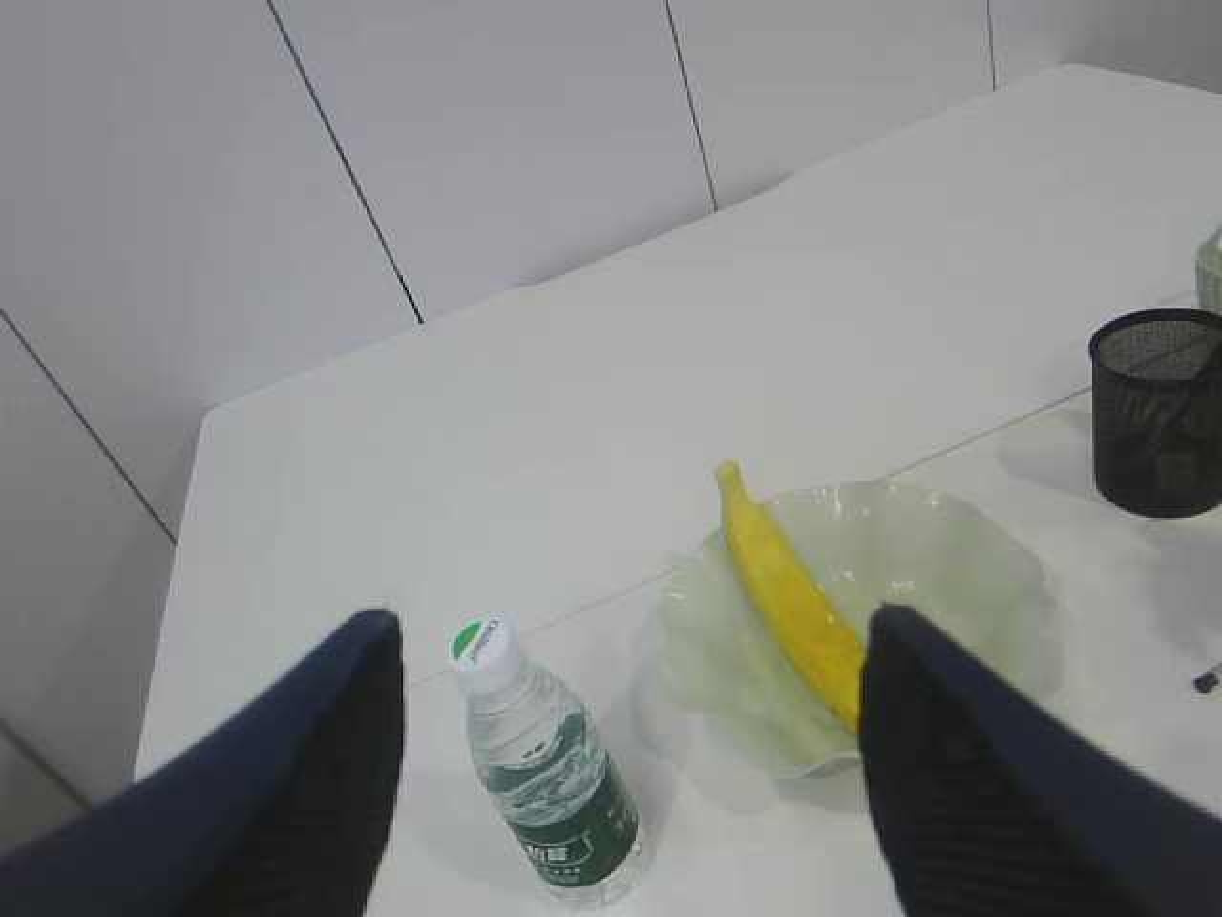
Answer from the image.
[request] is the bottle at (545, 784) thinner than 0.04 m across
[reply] no
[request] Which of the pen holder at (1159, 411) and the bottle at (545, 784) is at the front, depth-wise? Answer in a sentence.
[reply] Depth-wise, of the pen holder at (1159, 411) and the bottle at (545, 784), the nearer is the bottle.
